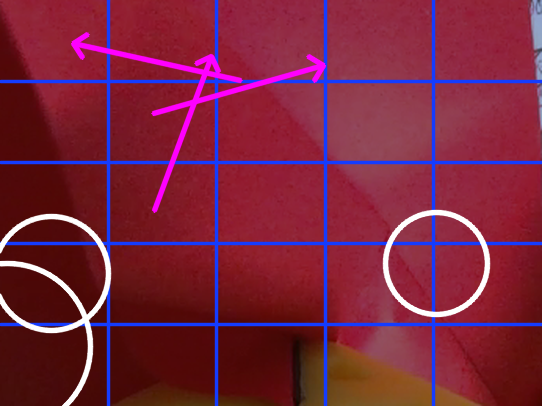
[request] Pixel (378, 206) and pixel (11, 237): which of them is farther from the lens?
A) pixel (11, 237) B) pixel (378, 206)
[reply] B) pixel (378, 206)
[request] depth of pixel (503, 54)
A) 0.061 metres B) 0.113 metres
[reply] B) 0.113 metres
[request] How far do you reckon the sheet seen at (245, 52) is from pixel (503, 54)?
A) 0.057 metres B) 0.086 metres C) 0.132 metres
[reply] A) 0.057 metres
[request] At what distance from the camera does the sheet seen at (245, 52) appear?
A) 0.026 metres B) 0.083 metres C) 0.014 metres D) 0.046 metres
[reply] B) 0.083 metres
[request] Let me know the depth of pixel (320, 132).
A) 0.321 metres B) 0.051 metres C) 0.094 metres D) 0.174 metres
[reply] C) 0.094 metres
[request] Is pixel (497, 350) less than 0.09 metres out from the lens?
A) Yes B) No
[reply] B) No
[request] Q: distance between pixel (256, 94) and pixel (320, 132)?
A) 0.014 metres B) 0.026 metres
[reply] A) 0.014 metres
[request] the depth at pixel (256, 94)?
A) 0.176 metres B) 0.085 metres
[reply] B) 0.085 metres
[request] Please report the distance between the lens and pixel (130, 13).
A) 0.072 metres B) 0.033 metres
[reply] A) 0.072 metres
